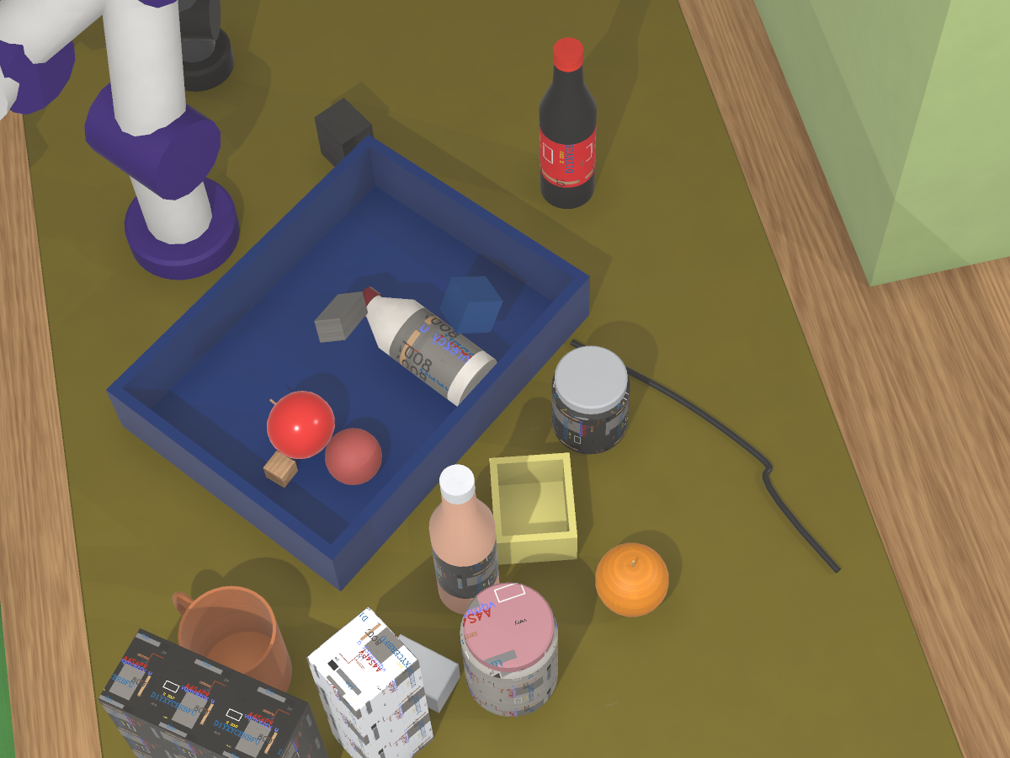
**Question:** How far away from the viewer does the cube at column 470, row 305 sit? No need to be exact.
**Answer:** 1.8 m

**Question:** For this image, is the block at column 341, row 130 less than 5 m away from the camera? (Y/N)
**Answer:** Y

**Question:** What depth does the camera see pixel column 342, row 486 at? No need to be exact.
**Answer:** 1.8 m

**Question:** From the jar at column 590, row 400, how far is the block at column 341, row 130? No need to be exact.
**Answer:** 0.4 m

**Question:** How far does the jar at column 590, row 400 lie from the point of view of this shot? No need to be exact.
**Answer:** 1.7 m

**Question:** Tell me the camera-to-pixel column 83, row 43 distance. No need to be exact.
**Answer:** 2.1 m

